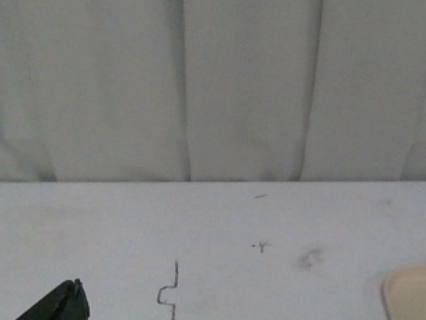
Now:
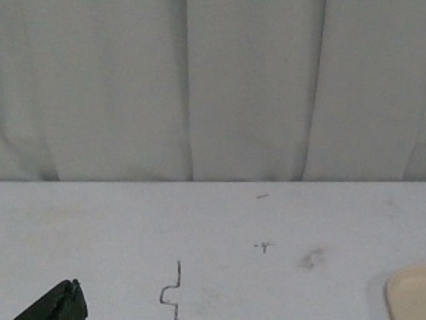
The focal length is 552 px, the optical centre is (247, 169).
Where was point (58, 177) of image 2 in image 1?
[56, 177]
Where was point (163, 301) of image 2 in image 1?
[160, 301]
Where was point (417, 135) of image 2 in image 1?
[414, 135]
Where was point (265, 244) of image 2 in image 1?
[262, 244]
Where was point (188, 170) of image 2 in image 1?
[185, 170]
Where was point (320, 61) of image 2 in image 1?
[317, 61]
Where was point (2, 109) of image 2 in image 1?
out of view
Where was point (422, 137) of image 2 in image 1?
[420, 136]
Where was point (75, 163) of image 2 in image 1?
[72, 163]
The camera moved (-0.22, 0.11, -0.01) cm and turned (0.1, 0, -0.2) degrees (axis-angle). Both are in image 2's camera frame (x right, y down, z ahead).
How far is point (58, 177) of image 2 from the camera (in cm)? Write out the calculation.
Same point in image 1: (56, 177)
Lens distortion: small
Corrected for the turn = (56, 177) rotated by (-0.1, 0, 0.2) degrees = (56, 177)
Parallax in x = 56 − 58 = -2 px, too small to triangulate
Depth by eye ≈ 58.6 cm
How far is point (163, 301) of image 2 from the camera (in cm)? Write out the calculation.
Same point in image 1: (160, 301)
Lens distortion: small
Corrected for the turn = (160, 301) rotated by (-0.1, 0, 0.2) degrees = (160, 302)
Parallax in x = 160 − 163 = -3 px, too small to triangulate
Depth by eye ≈ 45.2 cm
